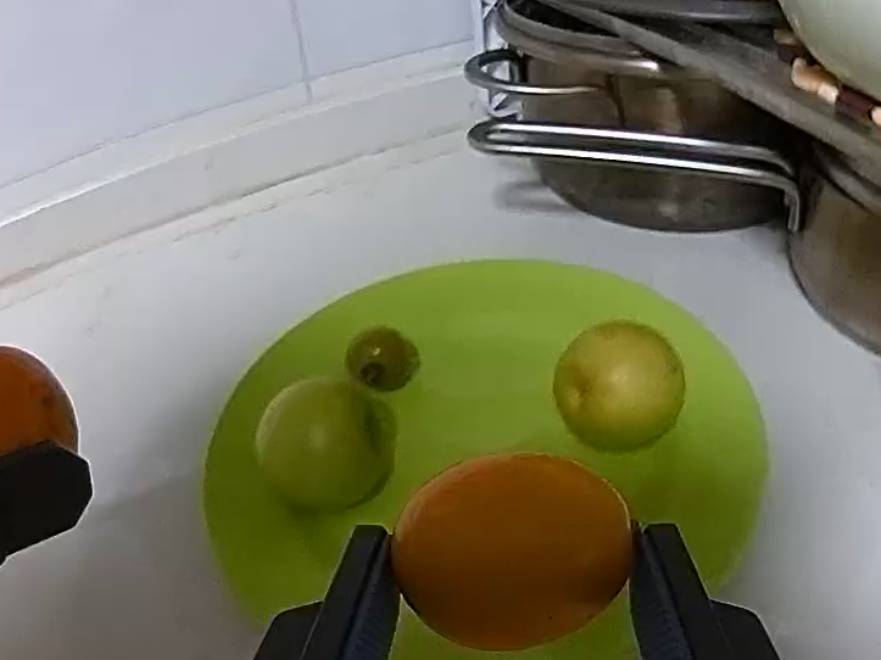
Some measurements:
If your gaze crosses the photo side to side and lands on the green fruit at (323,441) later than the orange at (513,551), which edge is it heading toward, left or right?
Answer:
left
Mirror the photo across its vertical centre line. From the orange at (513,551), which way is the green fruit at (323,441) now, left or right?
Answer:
right
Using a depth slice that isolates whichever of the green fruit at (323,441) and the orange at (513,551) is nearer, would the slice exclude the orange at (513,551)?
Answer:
no
